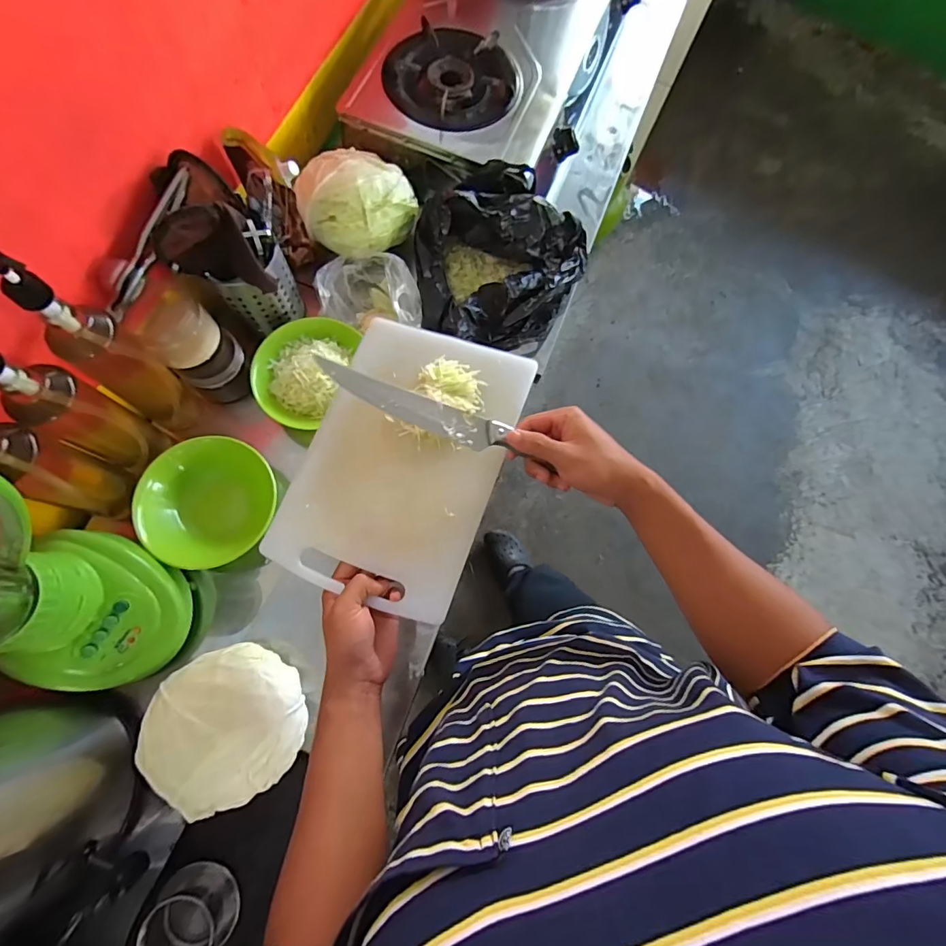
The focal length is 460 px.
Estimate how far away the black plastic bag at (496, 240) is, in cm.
71.2
